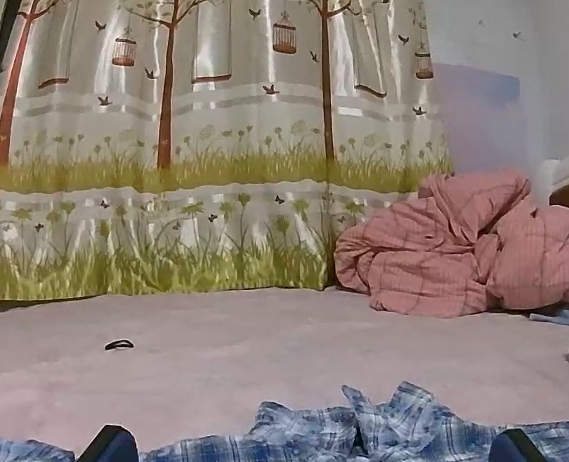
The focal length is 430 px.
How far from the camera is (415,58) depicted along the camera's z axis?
134.2 centimetres

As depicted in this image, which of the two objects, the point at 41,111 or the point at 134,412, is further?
the point at 41,111

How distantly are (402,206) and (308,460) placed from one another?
91.4 cm

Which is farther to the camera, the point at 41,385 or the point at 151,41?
the point at 151,41

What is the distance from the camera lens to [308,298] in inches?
41.22

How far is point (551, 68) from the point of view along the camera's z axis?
1.33 metres

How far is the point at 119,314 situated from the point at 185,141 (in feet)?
1.81

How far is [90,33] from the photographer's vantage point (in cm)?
113.1

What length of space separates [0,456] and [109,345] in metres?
0.41

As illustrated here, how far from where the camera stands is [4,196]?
3.385 ft

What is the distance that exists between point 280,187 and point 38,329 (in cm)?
71.5

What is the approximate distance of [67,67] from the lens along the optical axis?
1.09 metres

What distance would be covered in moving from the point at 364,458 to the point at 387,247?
81.8 centimetres

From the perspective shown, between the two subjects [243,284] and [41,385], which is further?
[243,284]

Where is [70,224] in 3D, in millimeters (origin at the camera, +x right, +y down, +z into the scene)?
(-597, -39, 1113)

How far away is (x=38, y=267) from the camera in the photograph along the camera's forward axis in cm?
106.3

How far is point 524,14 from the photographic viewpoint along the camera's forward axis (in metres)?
1.43

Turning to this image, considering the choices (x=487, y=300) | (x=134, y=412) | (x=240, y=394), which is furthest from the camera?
(x=487, y=300)

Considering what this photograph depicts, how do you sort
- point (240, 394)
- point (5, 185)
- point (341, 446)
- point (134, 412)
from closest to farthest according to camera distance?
point (341, 446)
point (134, 412)
point (240, 394)
point (5, 185)

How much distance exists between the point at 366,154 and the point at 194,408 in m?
1.02

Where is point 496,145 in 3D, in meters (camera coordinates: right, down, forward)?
(0.738, -0.328, 1.389)

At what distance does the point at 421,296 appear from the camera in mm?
943

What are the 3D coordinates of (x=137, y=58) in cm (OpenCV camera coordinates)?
(-45.4, -54.9, 122.3)
